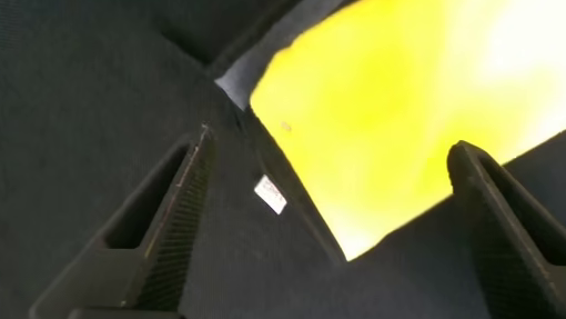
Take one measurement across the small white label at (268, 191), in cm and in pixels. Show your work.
Physical span: about 2.4 cm
Edge pixels: (259, 182), (284, 207)
Span in the image = sqrt((284 - 259)^2 + (207 - 182)^2) = 35 px
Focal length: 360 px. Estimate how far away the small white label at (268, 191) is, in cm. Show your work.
Distance = focal length * physical span / span in the image = 360 * 2.4 / 35 = 24.7 cm
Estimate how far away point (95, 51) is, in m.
0.212
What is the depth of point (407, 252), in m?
0.250
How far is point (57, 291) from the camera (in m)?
0.071
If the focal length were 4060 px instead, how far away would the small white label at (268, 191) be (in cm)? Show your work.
Distance = focal length * physical span / span in the image = 4060 * 2.4 / 35 = 278.4 cm
